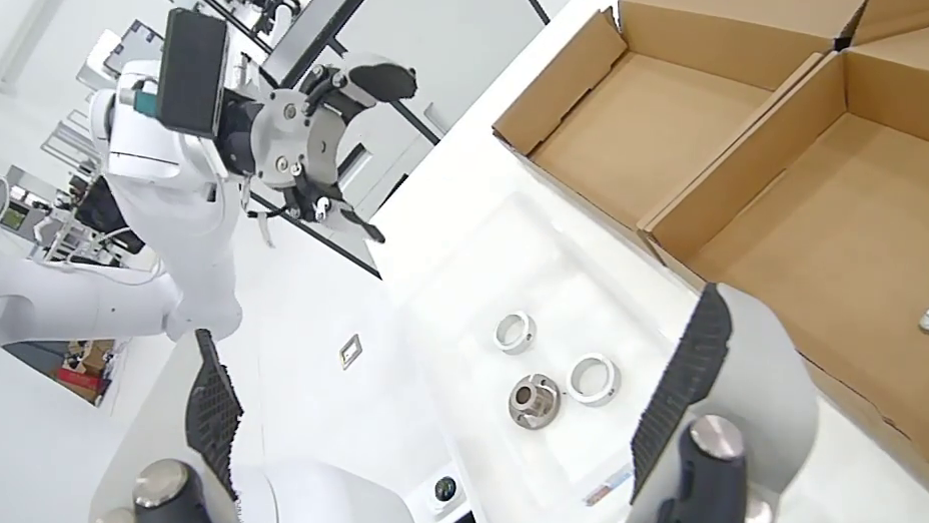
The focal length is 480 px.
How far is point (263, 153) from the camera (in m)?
0.36
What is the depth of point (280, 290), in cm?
301.7
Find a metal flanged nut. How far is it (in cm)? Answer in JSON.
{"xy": [536, 399], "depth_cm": 46.1}
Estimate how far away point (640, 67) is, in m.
0.61
